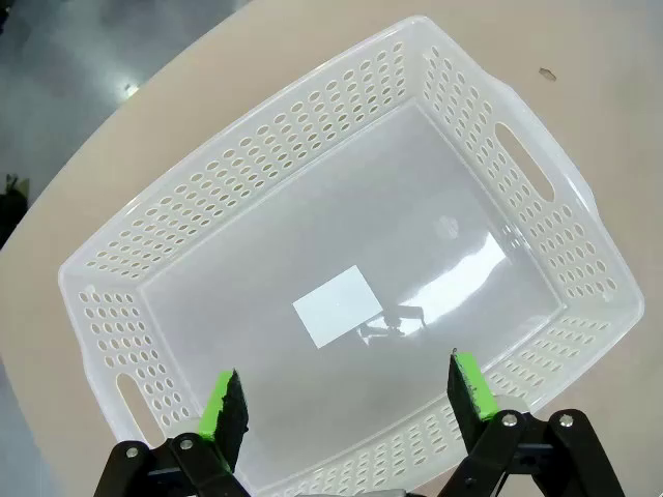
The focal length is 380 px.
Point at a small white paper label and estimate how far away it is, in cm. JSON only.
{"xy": [334, 304], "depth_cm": 24.5}
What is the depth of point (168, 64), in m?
0.280
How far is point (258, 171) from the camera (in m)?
0.235
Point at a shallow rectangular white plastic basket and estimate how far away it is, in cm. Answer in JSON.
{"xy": [260, 128], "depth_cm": 20.5}
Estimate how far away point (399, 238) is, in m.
0.246
